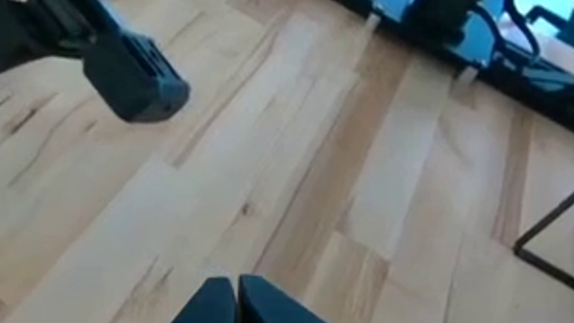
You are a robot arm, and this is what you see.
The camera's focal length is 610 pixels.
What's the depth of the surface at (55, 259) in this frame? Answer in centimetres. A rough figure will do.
33 centimetres

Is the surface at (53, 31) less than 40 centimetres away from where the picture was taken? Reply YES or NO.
YES

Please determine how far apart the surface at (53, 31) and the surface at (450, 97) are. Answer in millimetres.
439 millimetres

